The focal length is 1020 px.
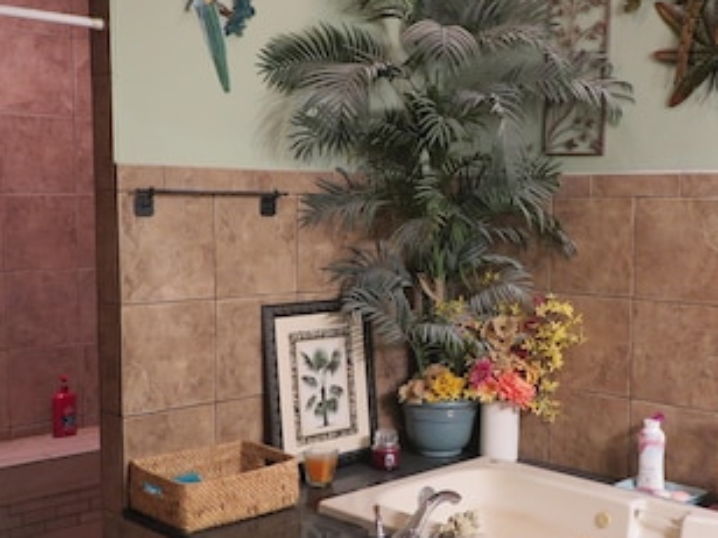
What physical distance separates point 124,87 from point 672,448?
1.88 m

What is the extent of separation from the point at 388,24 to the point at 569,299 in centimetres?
108

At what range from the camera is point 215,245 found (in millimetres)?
3005

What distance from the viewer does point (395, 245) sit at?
3.24m

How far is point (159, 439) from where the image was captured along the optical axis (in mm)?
2924

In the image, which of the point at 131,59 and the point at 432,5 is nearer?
the point at 131,59

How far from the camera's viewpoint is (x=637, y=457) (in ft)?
10.0

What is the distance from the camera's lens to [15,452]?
13.0ft

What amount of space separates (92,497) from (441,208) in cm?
196

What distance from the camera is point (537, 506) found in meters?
2.99

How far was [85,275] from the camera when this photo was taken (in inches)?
178

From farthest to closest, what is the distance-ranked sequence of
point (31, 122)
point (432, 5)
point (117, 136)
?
point (31, 122), point (432, 5), point (117, 136)

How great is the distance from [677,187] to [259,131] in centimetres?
125

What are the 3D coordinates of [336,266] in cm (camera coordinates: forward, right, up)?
(329, -7, 1)

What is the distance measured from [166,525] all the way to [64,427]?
1.70 m

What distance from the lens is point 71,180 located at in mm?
4497

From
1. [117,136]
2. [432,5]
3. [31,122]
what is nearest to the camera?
[117,136]

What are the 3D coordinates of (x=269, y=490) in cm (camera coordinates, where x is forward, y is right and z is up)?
(280, -25, -61)

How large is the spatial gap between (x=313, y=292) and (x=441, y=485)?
2.42 ft

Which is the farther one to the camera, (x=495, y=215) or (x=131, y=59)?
(x=495, y=215)

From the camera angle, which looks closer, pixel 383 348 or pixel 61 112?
pixel 383 348

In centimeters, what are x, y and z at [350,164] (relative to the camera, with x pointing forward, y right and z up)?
(333, -2, 34)

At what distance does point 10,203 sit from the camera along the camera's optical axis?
4.32m
